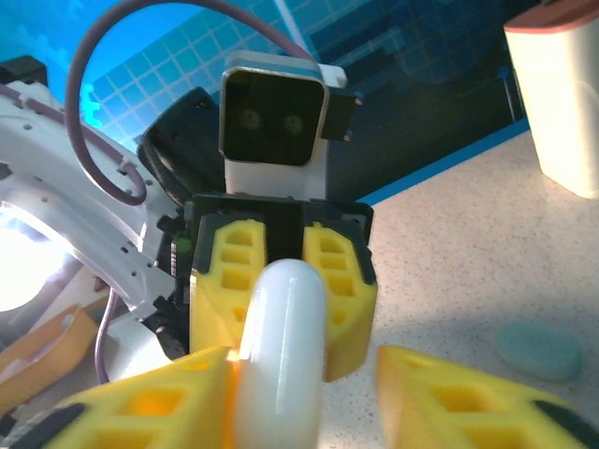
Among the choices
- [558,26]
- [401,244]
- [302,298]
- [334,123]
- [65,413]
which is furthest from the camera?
[401,244]

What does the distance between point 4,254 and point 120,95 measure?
0.31m

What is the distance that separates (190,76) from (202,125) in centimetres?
42.1

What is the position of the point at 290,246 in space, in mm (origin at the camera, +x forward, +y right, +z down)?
(180, -5, 9)

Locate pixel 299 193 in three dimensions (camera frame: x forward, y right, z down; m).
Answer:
(0.192, -0.001, -0.018)

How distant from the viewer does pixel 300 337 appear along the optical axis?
85mm

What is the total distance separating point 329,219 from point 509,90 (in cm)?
64.4

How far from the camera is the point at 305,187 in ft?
0.63

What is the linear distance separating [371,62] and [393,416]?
24.86 inches

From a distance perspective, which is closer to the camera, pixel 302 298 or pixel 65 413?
pixel 65 413

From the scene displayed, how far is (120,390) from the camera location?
0.07 m

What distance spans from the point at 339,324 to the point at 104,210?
0.979 ft

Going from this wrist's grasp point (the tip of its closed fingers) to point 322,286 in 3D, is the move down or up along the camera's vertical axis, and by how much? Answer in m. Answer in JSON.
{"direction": "up", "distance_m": 0.019}

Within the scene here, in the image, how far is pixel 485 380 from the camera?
0.07 m

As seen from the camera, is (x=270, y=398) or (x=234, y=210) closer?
(x=270, y=398)

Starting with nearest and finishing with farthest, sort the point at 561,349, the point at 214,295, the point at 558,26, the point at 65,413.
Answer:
the point at 65,413 → the point at 214,295 → the point at 561,349 → the point at 558,26

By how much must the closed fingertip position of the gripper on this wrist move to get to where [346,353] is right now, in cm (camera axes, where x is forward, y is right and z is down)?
(2.1, 1.3, 0.4)

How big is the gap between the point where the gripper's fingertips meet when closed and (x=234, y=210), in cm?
9.5

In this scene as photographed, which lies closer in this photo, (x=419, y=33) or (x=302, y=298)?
(x=302, y=298)

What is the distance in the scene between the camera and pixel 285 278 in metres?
0.10

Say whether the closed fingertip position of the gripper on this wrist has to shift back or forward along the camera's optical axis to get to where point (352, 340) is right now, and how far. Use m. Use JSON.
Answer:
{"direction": "forward", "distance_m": 0.023}

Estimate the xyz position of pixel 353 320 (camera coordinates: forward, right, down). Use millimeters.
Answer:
(117, 17, 29)

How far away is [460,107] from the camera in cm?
65.5

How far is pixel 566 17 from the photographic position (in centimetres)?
36.8

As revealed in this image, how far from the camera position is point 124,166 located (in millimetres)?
303

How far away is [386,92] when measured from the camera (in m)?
0.64

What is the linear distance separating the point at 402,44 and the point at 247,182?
54.0 centimetres
